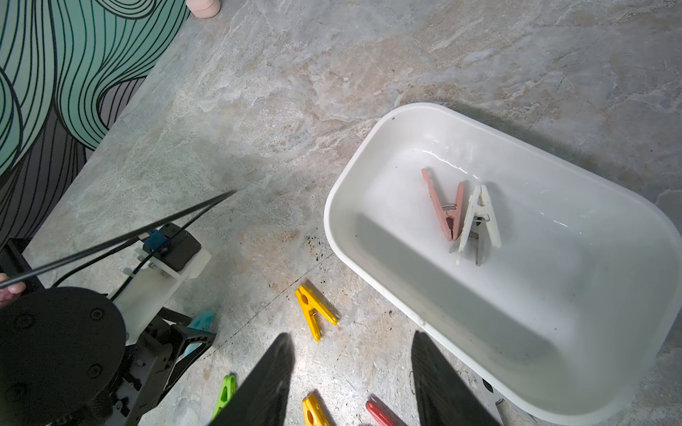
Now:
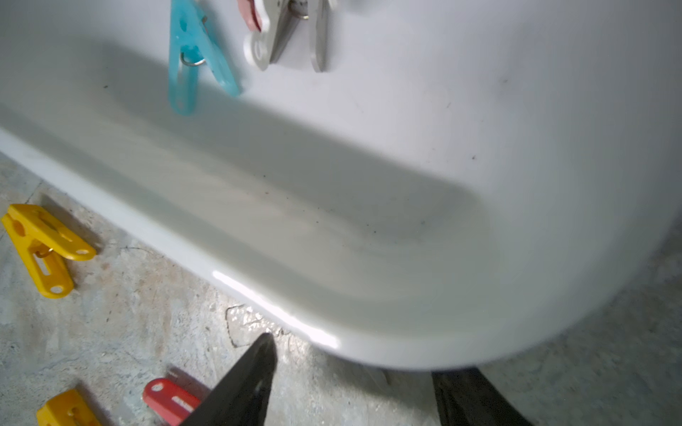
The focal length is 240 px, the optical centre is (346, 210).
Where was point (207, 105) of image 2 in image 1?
[412, 261]
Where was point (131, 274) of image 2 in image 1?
[355, 337]
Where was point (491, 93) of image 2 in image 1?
[567, 299]
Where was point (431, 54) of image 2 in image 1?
[536, 270]
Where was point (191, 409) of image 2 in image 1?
[389, 423]
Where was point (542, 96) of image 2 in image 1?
[593, 308]
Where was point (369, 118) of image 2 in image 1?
[501, 292]
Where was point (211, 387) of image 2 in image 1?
[397, 413]
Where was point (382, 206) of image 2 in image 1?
[505, 340]
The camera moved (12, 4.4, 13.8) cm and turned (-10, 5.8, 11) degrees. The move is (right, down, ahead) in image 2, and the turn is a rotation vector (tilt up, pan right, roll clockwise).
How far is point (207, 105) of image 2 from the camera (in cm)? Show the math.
Match in image 1: (412, 261)
Lens distortion: small
Corrected for the turn = (412, 261) rotated by (10, -5.8, -11) degrees = (390, 207)
Disparity in x = 390 − 207 = 183 px
Pixels from centre = 390 − 346 = 44 px
Depth = (focal length × move right − pixels from centre × move ahead) ÷ disparity = (240 × 12 − 44 × 13.8) ÷ 183 = (2880 − 607.2) ÷ 183 = 2272.8 ÷ 183 = 12.4 cm
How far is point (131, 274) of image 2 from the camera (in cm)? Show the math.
Match in image 1: (355, 337)
Lens distortion: small, but non-square pixels can throw off triangulation
Estimated depth ≈ 13.1 cm
